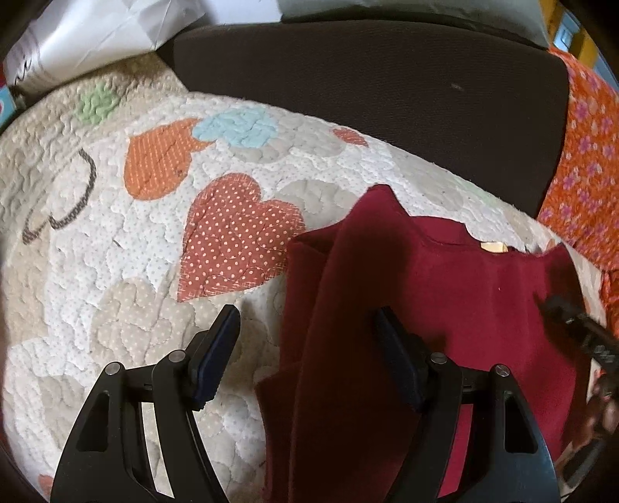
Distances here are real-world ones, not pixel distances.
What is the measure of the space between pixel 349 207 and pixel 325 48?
0.669 feet

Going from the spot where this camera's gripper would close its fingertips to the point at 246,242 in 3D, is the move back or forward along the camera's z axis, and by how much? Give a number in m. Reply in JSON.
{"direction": "forward", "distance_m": 0.024}

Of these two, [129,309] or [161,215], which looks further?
[161,215]

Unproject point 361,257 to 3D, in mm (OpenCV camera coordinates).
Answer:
(29, 2, 124)

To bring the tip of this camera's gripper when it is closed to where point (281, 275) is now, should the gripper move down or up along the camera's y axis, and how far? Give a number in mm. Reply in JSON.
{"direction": "up", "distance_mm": 21}

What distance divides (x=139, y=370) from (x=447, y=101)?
351 millimetres

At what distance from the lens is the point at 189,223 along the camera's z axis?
15.3cm

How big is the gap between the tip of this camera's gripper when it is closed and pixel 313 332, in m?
0.030

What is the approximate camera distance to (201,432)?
99 mm

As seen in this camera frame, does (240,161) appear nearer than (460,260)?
No

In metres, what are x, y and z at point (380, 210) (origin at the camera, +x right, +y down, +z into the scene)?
(0.045, -0.026, 0.140)

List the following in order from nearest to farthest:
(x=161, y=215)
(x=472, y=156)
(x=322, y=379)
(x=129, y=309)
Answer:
(x=322, y=379) < (x=129, y=309) < (x=161, y=215) < (x=472, y=156)

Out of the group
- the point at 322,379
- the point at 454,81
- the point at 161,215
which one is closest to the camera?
the point at 322,379

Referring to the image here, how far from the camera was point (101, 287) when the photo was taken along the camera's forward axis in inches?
4.69

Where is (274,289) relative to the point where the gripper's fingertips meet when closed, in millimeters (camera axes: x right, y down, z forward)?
(-20, -13, 15)

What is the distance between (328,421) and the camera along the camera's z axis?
8.6cm

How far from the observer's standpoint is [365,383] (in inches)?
3.87

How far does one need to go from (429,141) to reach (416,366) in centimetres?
28.2

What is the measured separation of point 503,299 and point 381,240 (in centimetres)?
13.4

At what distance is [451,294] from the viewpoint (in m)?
0.143

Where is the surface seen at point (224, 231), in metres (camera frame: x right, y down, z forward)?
(-0.056, -0.015, 0.155)

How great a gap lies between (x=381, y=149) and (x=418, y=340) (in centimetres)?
21.7

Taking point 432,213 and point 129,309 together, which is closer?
point 129,309

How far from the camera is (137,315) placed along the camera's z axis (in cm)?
12.0

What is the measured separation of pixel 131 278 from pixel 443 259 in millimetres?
216

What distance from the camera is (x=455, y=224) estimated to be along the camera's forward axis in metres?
0.179

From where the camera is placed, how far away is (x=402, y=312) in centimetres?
13.0
